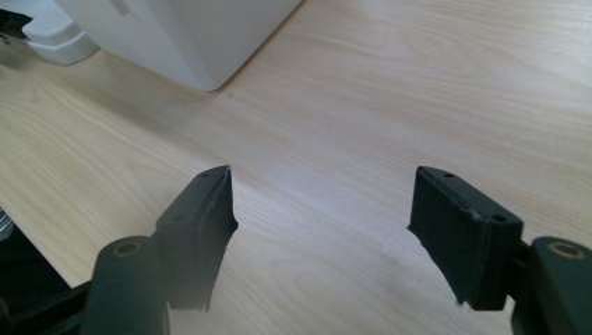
Prompt: How far is the point at (469, 208) to the point at (573, 63), in inches?
Response: Roughly 7.1 inches.

Prompt: What distance is the point at (513, 138) from the camera at, in inches?
Response: Roughly 6.5 inches from the viewpoint.

Prompt: Can you tell how far the point at (539, 148) is from the camera, in inches?
Response: The depth is 6.3 inches.

Prompt: Q: distance between the point at (539, 148) and the point at (513, 138), in inches?
Response: Looks like 0.5 inches.

Prompt: How far away does the point at (469, 208) sit from the point where this was shot, in inches?
Response: 2.9 inches, roughly.

Prompt: Which of these is closer to the viewer: the point at (408, 243) or the point at (341, 87)?
Response: The point at (408, 243) is the nearer one.

Prompt: For the log: distance between the point at (408, 243) and the point at (341, 87), in inches?
Response: I get 4.4 inches.

Prompt: what is distance of the point at (48, 318) to the camera
Give it in inches.
Response: Somewhere near 2.3 inches.

